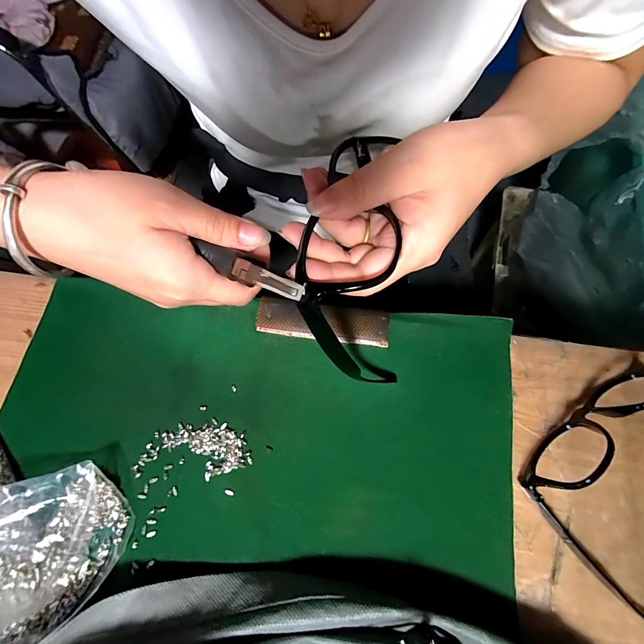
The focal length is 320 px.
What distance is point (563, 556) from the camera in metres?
0.232

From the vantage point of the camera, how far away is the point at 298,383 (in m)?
0.276

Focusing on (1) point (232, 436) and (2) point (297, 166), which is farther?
(2) point (297, 166)

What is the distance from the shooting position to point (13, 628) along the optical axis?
21.0 cm

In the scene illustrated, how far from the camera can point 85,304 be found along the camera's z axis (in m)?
0.293

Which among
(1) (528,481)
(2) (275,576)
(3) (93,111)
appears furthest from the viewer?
(3) (93,111)

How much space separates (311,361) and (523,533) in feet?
0.677

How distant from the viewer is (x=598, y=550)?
231 mm

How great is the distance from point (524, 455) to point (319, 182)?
257mm

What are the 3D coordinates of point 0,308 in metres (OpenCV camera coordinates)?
(-0.302, -0.013, 0.297)

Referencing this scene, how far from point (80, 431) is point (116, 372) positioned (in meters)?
0.052

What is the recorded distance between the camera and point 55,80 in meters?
0.838

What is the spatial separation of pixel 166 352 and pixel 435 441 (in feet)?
0.797

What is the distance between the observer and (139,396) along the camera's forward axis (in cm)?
27.0

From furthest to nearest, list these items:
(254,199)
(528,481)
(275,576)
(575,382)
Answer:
(254,199)
(575,382)
(528,481)
(275,576)

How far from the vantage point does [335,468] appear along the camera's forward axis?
25.5 centimetres

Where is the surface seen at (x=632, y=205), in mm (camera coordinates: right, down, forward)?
(471, -178, 482)

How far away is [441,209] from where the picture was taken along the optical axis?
15.2 cm

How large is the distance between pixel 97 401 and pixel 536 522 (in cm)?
36.0

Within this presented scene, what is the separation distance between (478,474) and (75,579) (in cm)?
30.7

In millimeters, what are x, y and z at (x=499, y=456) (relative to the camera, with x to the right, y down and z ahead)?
(141, 107, 253)

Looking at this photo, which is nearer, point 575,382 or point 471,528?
point 471,528

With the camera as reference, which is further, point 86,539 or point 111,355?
point 111,355
